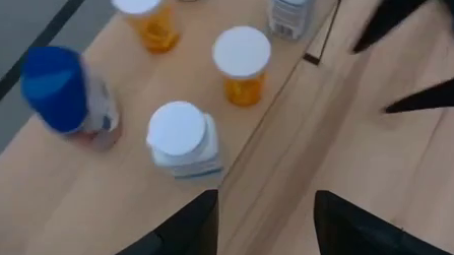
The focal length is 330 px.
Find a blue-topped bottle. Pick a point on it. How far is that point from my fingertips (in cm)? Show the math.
Where the fingertips would meet: pixel (272, 209), depth ≈ 11.0 cm
Blue-topped bottle: pixel (69, 97), depth ≈ 23.1 cm
Forward = object depth - fingertip depth = 23.1 - 11.0 = 12.1 cm
Right of the fingertips ≈ -13.2 cm
Down from the fingertips ≈ -5.8 cm
Total distance = sqrt(forward^2 + right^2 + down^2) = sqrt(12.1^2 + (-13.2)^2 + (-5.8)^2) = 18.8 cm
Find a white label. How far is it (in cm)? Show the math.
Location: (287, 14)
Edge pixels: (269, 14), (307, 19)
Size in pixels = sqrt((307 - 269)^2 + (19 - 14)^2) = 38 px
Real size ≈ 3.6 cm
Depth = focal length * real size / size in pixels = 330 * 3.6 / 38 = 31.3 cm
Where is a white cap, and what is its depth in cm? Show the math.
Location: (243, 46)
Edge pixels: (213, 52), (269, 52)
Size in pixels = 269 - 213 = 56 px
Real size ≈ 4.3 cm
Depth = focal length * real size / size in pixels = 330 * 4.3 / 56 = 25.3 cm
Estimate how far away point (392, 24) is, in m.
0.189
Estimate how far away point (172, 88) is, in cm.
32.2
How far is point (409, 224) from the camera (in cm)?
41.8
